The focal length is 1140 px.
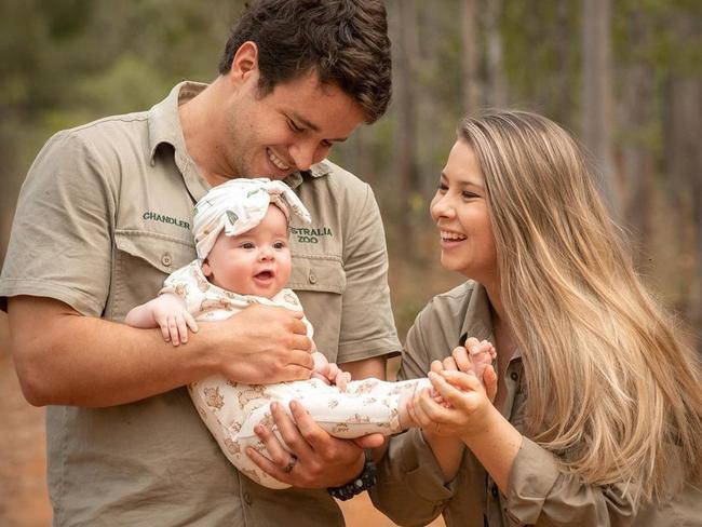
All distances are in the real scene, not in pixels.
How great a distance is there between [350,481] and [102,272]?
1089 mm

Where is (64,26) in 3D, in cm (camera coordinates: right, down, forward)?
(-657, -543, 2608)

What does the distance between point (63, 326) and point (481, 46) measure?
16.6 metres

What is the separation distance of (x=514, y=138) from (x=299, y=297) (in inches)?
36.8

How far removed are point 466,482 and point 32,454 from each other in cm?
762

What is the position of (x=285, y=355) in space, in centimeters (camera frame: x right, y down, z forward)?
(-21, 29, 357)

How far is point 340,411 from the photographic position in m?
3.55

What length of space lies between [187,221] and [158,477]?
845mm

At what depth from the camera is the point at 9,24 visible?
941 inches

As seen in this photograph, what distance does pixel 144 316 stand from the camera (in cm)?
353

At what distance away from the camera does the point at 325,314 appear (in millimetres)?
4027

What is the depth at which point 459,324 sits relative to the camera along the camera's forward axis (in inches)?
167

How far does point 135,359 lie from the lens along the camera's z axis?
3432 millimetres

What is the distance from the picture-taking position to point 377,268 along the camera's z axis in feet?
13.8

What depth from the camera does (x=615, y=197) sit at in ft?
36.0

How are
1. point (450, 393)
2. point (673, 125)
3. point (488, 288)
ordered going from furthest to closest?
1. point (673, 125)
2. point (488, 288)
3. point (450, 393)

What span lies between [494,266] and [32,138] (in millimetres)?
29047

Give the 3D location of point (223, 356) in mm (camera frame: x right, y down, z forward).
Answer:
(-396, 289, 3525)

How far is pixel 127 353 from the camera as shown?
3.43m

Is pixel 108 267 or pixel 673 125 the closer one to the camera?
pixel 108 267

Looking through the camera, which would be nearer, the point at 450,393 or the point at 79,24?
the point at 450,393

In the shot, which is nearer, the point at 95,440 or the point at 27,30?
the point at 95,440

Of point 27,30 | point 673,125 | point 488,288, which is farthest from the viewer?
point 673,125
